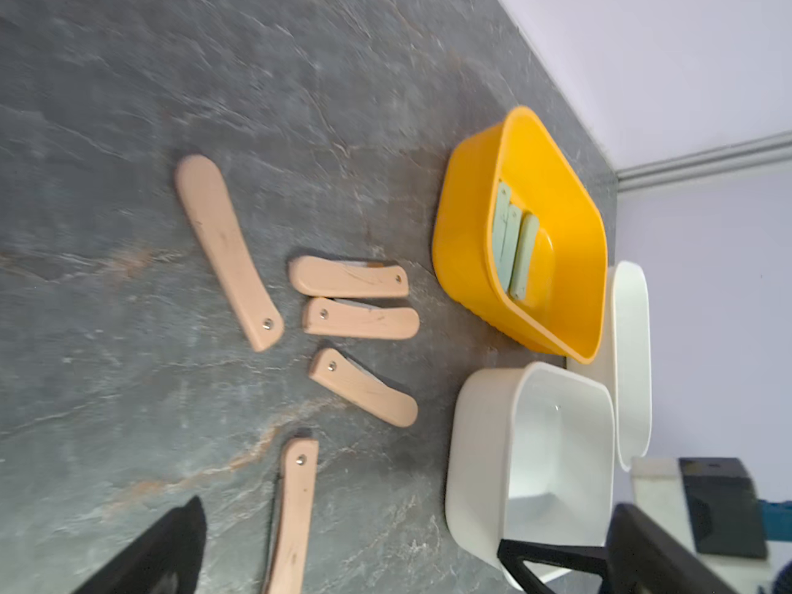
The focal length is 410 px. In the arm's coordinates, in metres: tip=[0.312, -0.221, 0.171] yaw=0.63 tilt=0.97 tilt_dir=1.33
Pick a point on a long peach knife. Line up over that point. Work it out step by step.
Long peach knife: pixel (201, 187)
Where the gripper would land: (156, 431)
Gap right in the picture ≈ 0.012 m
Gap up in the picture ≈ 0.111 m
Picture right, in the arm's axes = (cos(yaw), sin(yaw)) = (cos(0.63), sin(0.63)) = (0.808, 0.589)
Picture up, in the arm's axes = (-sin(yaw), cos(yaw)) = (-0.589, 0.808)
Move = gap right × picture right + gap up × picture up = 0.012 × (0.808, 0.589) + 0.111 × (-0.589, 0.808) = (-0.056, 0.097) m
New position = tip + move = (0.312, -0.221) + (-0.056, 0.097) = (0.256, -0.124) m
Length of the move = √((-0.056)² + 0.097²) = 0.112 m
Lined up already (within 0.02 m)? 0.112 ≥ 0.02, so no
